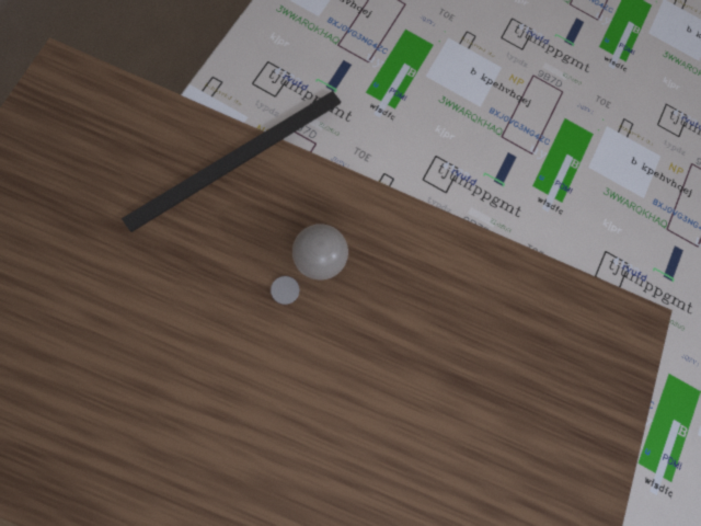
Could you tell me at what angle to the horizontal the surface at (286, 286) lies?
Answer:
0 degrees
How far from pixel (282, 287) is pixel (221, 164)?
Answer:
11cm
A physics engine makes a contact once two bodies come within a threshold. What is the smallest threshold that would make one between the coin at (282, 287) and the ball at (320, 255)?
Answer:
1cm
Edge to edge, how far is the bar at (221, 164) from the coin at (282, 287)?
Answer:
10cm
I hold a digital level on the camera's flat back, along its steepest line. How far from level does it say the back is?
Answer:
14 degrees
